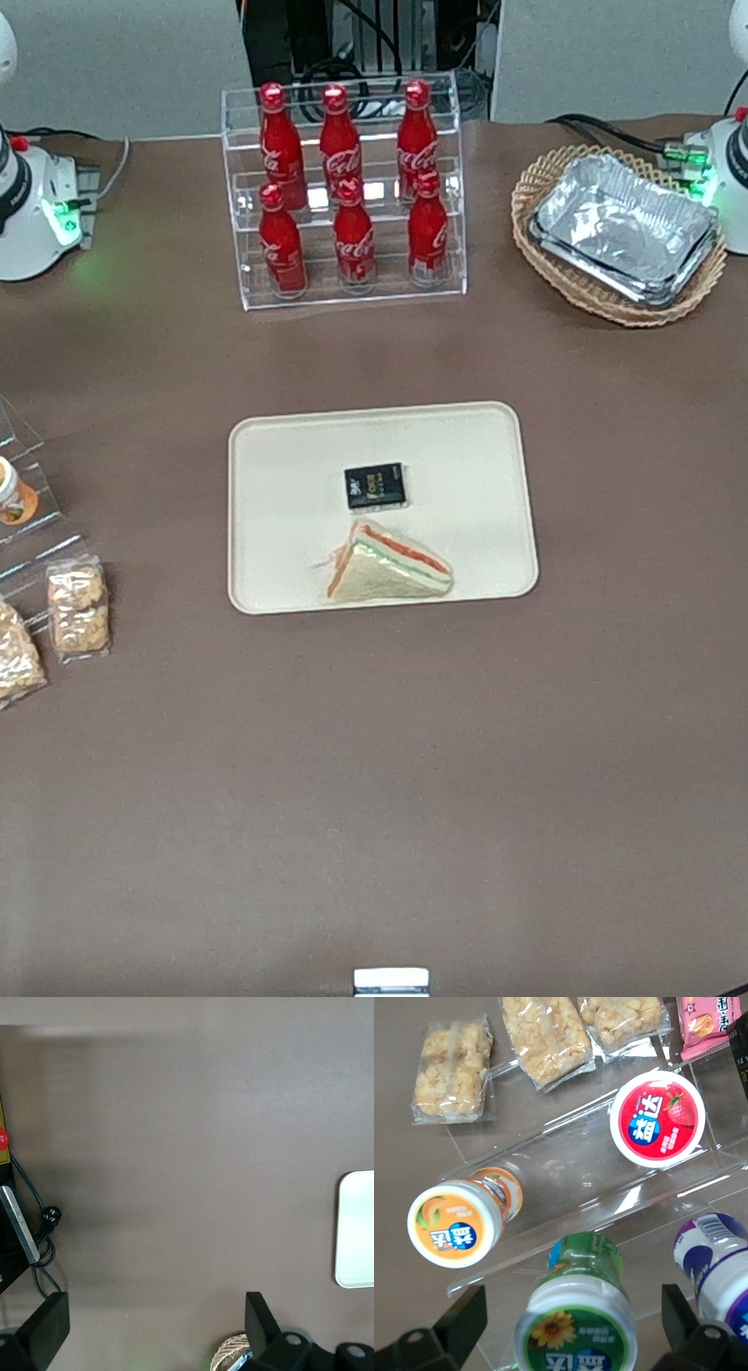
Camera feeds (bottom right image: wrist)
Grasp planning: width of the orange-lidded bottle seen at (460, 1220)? About 0.053m
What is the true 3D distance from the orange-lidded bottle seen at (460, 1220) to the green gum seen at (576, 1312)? About 0.100m
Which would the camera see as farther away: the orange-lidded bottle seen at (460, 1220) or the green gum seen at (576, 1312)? The orange-lidded bottle
